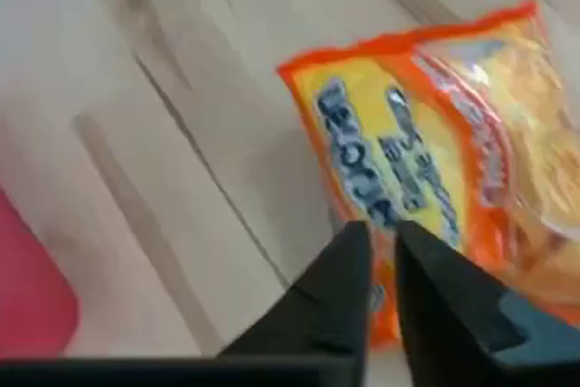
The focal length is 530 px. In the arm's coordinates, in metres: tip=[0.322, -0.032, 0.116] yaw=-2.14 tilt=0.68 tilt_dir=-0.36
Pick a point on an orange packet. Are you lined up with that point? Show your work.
Orange packet: at (445, 137)
Spot straight below the gripper: (416, 288)
Error right in the image ≈ 0.015 m
Error up in the image ≈ 0.051 m
Image right, in the arm's axes = (cos(yaw), sin(yaw)) = (cos(-2.14), sin(-2.14)) = (-0.539, -0.842)
Image up, in the arm's axes = (-sin(yaw), cos(yaw)) = (0.842, -0.539)
Move = error right · image right + error up · image up = 0.015 · (-0.539, -0.842) + 0.051 · (0.842, -0.539) = (0.035, -0.040) m
Target = tip + move = (0.322, -0.032) + (0.035, -0.040) = (0.357, -0.072) m
Length of the move = √(0.035² + (-0.040)²) = 0.053 m
Lined up (within 0.02 m)? 0.053 ≥ 0.02, so no
